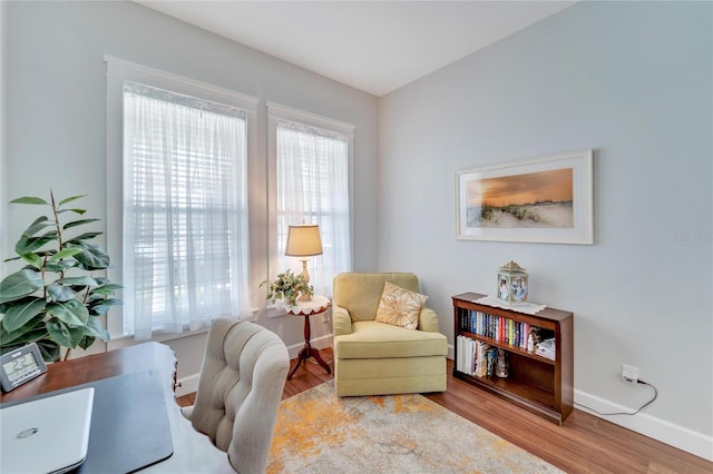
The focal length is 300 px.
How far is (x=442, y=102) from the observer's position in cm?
301

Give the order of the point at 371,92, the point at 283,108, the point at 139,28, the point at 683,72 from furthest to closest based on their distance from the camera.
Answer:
1. the point at 371,92
2. the point at 283,108
3. the point at 139,28
4. the point at 683,72

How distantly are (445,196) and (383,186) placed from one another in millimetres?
866

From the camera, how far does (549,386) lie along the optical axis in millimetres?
2314

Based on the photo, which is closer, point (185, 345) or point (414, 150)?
point (185, 345)

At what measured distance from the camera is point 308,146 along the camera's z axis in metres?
3.06

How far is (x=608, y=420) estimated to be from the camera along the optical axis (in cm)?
205

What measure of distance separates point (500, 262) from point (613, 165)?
40.2 inches

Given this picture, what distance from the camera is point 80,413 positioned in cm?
84

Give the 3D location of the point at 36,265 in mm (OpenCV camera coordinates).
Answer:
(-1504, 133, 1428)

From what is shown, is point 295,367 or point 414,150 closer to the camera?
point 295,367

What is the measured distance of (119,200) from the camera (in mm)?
2072

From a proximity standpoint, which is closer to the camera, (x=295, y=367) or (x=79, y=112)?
(x=79, y=112)

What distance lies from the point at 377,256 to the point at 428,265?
2.39 feet

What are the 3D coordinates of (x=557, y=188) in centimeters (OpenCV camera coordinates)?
(150, -36, 226)

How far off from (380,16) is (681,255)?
8.27 ft

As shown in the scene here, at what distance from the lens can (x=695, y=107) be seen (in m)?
1.74

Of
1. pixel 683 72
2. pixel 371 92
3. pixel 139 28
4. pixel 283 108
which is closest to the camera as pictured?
pixel 683 72

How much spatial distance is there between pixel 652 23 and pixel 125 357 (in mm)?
3379

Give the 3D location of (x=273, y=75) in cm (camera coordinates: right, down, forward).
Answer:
(-77, -150, 281)

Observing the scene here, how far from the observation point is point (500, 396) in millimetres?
2299

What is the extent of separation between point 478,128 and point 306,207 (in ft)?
5.79

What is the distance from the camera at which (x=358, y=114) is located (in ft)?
11.4
